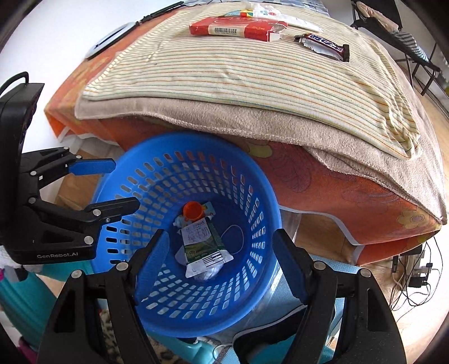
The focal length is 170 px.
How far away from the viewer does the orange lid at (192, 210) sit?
About 15.9 in
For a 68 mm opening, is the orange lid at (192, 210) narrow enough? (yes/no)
Yes
